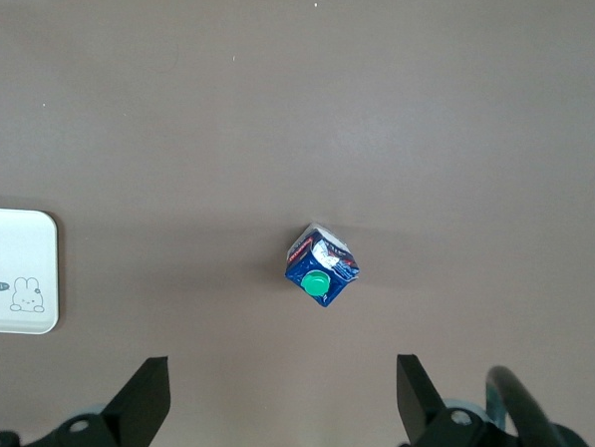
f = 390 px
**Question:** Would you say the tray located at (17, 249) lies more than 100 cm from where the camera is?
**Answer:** No.

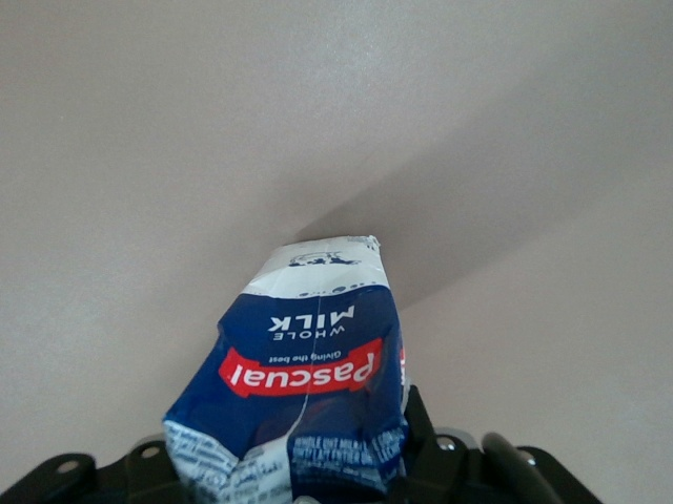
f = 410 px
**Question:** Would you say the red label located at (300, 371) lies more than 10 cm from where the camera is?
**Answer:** Yes.

